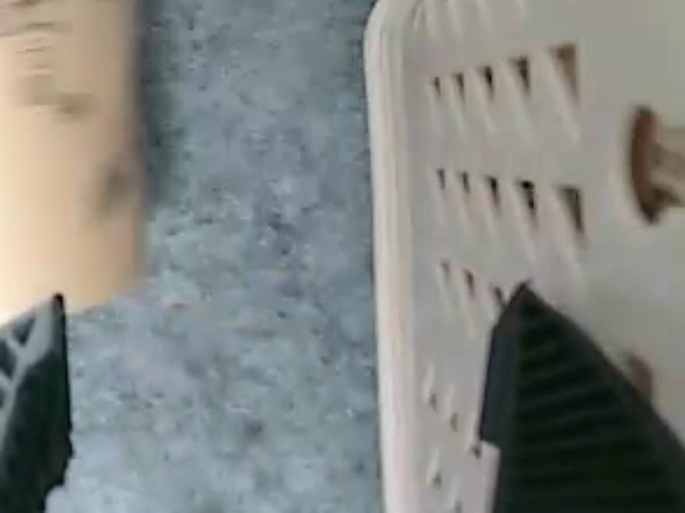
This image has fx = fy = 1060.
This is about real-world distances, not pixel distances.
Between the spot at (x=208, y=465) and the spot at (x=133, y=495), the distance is 0.017 meters.
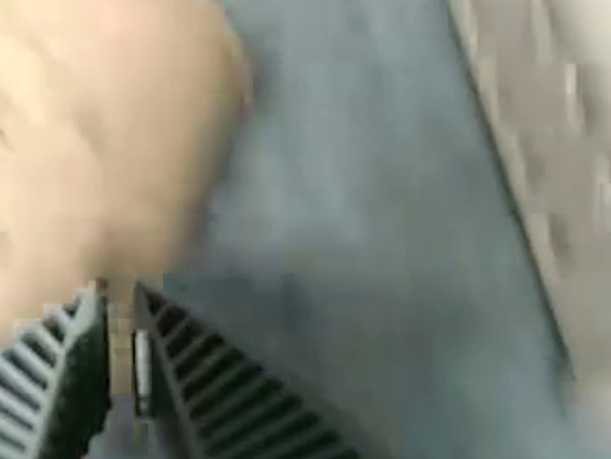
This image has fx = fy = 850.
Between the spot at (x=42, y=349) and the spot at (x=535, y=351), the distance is 0.103 meters.
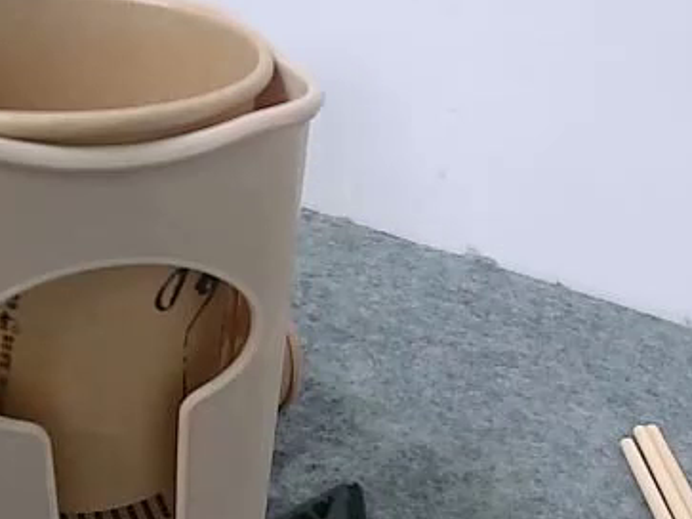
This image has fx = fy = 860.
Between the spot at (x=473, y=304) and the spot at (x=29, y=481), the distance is 0.294 meters.
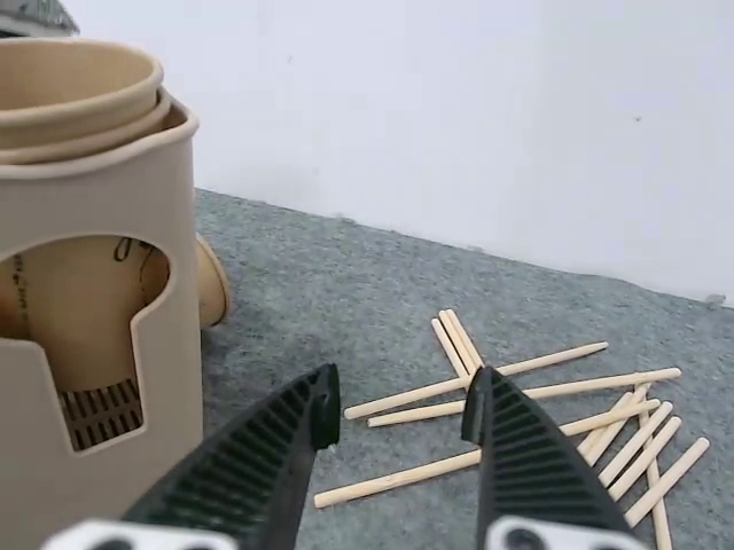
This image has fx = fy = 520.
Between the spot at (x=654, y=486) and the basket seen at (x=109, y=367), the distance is 0.252 meters.
